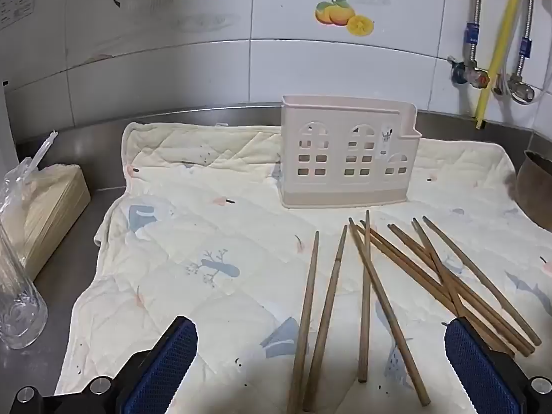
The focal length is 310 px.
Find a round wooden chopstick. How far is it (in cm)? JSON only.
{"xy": [297, 378], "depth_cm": 22.1}
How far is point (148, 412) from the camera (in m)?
0.063
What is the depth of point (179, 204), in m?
0.400
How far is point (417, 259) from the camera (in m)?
0.353
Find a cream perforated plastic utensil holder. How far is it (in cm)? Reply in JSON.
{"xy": [347, 152], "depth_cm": 38.8}
